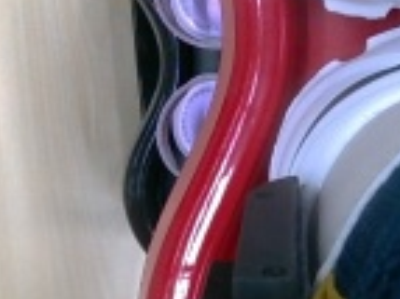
which is nearer, the point at <160, 205> or the point at <390, 15> the point at <390, 15>
Does the camera see the point at <205, 143> from a shorter distance than the point at <37, 82>? (yes/no) yes
whats closer to the camera the point at <172, 132> or the point at <130, 141> the point at <172, 132>
What is the depth value of the point at <76, 292> (inches)? Round it. Say it as you would aloud. eighteen inches
Estimate how far the point at <160, 205> lies from the point at <205, 143> in the physical scene. Give it in inches. Round it. Say it as you would aloud. eight inches
